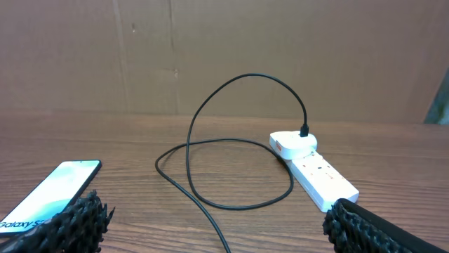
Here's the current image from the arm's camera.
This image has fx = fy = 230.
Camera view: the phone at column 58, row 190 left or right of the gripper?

Left

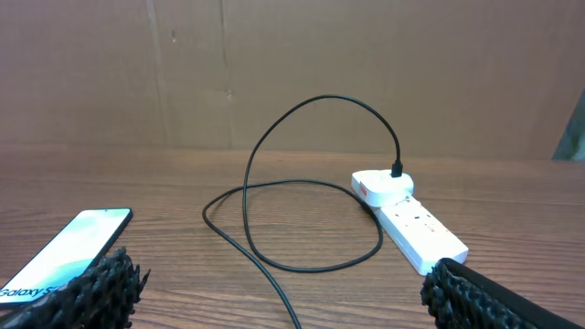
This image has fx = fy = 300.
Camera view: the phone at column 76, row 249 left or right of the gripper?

Left

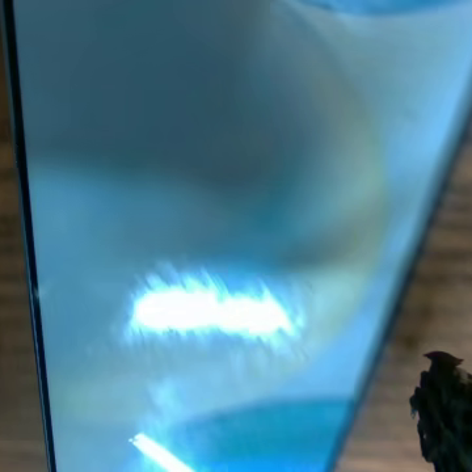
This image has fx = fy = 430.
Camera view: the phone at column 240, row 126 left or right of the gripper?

Right

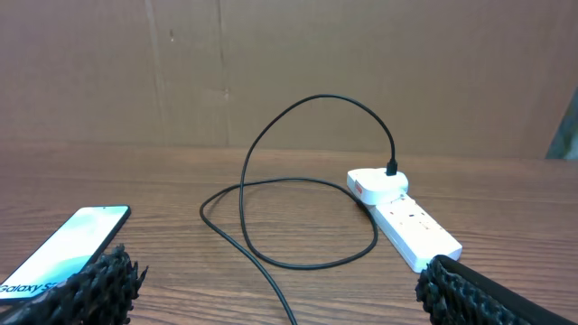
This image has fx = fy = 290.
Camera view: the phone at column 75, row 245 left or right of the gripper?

Left

